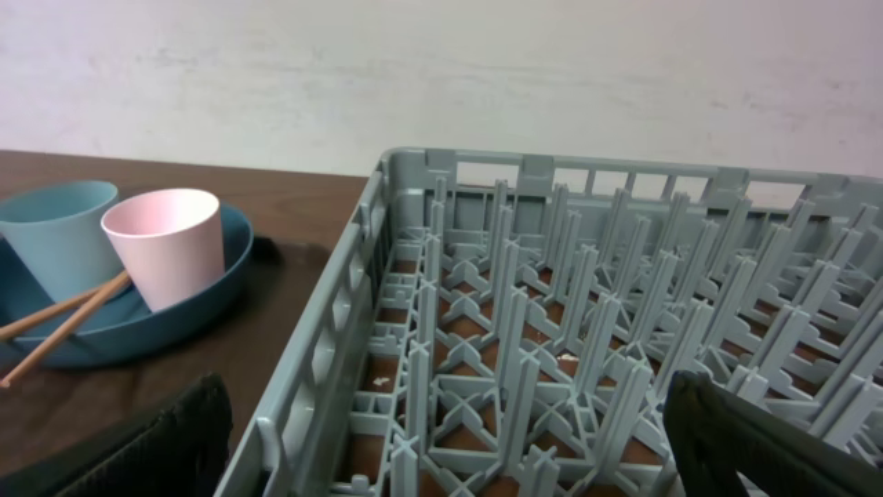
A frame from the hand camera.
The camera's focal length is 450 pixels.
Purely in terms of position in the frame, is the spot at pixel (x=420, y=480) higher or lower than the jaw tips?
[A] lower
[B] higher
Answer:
A
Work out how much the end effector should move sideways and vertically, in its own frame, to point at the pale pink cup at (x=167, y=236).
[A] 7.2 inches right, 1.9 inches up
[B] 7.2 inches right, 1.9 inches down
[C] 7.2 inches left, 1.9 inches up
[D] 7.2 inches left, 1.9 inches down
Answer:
D
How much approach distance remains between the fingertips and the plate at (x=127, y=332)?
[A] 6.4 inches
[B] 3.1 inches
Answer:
A
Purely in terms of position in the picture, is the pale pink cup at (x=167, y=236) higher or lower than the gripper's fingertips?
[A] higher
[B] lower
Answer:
A
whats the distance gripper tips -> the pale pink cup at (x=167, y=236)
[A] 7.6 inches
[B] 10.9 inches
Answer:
B
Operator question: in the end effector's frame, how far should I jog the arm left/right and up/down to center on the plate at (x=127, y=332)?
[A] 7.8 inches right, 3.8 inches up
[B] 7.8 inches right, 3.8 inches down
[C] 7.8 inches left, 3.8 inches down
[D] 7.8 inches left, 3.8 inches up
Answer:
C
